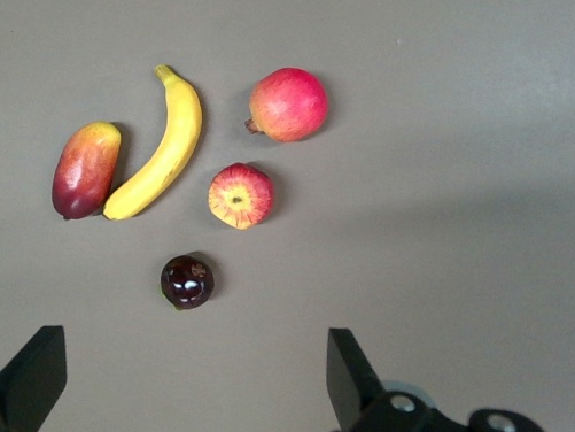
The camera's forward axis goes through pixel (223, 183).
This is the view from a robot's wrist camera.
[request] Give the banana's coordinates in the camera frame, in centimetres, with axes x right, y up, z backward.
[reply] (-8.9, -0.4, -50.1)
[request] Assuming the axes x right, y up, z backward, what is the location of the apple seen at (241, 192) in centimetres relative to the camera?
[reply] (1.8, -1.0, -45.6)
